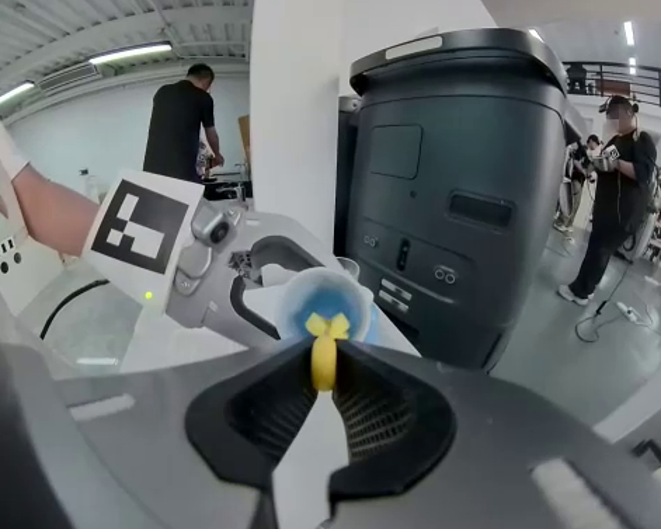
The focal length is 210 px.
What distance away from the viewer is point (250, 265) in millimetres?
183

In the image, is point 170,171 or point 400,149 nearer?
point 400,149

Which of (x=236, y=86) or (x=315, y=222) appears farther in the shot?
(x=236, y=86)

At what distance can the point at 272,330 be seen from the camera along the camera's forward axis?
16.6 cm

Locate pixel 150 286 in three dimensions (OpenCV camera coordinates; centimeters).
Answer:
(-11.1, 1.7, 10.9)

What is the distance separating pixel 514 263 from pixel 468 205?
0.479 ft

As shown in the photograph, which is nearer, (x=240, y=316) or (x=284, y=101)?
(x=240, y=316)

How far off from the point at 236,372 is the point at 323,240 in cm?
62.6

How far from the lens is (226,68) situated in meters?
2.27

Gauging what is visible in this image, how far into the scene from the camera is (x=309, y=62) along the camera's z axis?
1.297 feet

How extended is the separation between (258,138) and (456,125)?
1.489 feet

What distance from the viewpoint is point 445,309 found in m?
0.47

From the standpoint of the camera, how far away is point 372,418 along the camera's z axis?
0.270ft

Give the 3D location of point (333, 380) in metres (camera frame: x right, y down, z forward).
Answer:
(0.002, 0.061, 0.106)

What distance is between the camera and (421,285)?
19.60 inches

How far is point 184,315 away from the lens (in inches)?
5.58

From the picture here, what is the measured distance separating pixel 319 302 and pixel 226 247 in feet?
0.29
